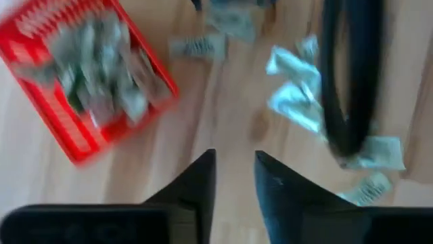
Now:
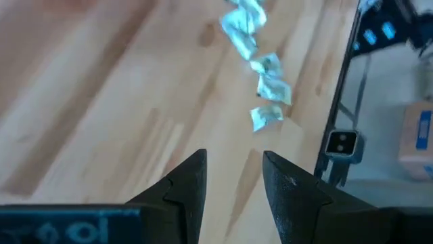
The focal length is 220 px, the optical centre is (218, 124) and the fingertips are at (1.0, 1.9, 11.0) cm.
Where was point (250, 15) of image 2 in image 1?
[304, 83]
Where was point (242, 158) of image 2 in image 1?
out of view
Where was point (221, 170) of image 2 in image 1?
out of view
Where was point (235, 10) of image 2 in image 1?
[283, 86]
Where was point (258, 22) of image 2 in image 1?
[317, 83]
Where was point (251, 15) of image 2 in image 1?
[305, 83]
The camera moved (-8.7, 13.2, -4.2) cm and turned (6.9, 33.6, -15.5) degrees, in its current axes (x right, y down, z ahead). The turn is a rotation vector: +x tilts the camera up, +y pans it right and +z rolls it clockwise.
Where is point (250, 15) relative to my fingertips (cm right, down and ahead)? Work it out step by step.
In image 1: (304, 83)
Lens distortion: small
Without the rotation = (304, 83) rotated by (-6.9, -33.6, 15.5) degrees = (175, 118)
Disparity in y = 118 - 15 = 103 px
Pixels from centre = 118 - 124 = -6 px
Depth = (focal length * move down - pixels from centre * move ahead) / disparity = (220 * 13.2 - (-6) * (-4.2)) / 103 = (2904 - 25.2) / 103 = 2878.8 / 103 = 27.9 cm
Right of the camera ≈ 4.2 cm
Down from the camera ≈ -13.9 cm
From the fingertips = (right, down, depth) - fingertips = (4.2, -13.9, 27.9) - (1.0, 1.9, 11.0) = (3.2, -15.8, 16.9) cm
Is that point where the fingertips would close? no
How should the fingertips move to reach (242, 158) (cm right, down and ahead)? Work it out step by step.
In image 1: out of view, so can't triangulate
Depth ≈ 27.7 cm
Right of the camera = (x - centre x) * depth / focal length = (242 - 218) * 27.7 / 220 = 3.0 cm
Down from the camera = (y - centre y) * depth / focal length = (158 - 124) * 27.7 / 220 = 4.3 cm
From the fingertips = (right, down, depth) - fingertips = (3.0, 4.3, 27.7) - (1.0, 1.9, 11.0) = (2.0, 2.4, 16.7) cm
Is that point where the fingertips would close? no
